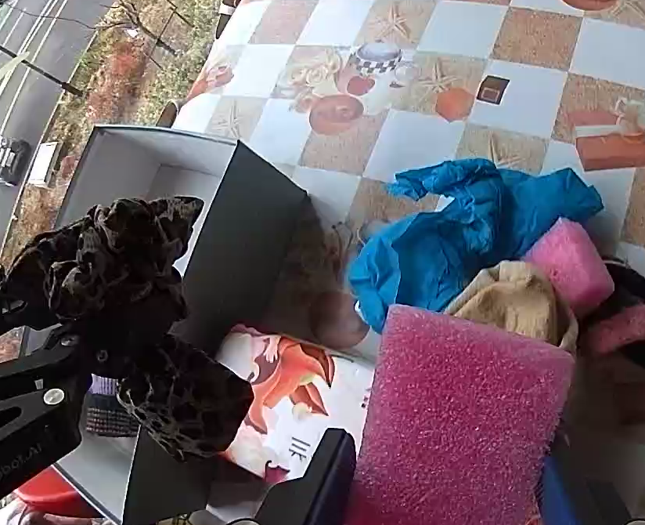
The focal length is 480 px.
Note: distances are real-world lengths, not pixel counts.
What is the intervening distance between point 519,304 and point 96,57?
278.5 centimetres

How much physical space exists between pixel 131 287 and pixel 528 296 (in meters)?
0.169

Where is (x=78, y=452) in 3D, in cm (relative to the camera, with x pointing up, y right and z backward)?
(-16.0, -23.4, -38.1)

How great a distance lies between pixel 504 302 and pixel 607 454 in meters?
0.133

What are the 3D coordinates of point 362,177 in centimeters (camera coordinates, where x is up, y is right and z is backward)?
(6.6, 2.9, -37.3)

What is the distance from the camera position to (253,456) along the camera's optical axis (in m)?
0.287

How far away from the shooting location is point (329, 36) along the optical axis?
1.420 ft

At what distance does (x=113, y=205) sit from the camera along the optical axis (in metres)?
0.150

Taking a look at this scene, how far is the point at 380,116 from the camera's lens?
1.248ft

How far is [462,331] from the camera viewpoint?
102mm

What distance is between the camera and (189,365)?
0.183m

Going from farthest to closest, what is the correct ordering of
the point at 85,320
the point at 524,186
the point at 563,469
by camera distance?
the point at 524,186, the point at 85,320, the point at 563,469

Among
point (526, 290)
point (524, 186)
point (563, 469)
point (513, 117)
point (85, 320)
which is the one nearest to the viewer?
point (563, 469)

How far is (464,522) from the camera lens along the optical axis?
9.3cm

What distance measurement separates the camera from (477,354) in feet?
0.326

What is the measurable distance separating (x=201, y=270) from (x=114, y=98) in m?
2.281

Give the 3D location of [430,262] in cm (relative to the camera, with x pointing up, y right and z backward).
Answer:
(0.0, 6.0, -26.2)

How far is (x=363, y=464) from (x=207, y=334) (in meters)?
0.246

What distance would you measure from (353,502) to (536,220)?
20.8 centimetres

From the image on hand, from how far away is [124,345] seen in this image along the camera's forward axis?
0.165 meters

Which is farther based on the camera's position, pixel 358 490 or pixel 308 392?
pixel 308 392

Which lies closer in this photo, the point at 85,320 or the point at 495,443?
the point at 495,443

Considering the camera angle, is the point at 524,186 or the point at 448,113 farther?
the point at 448,113
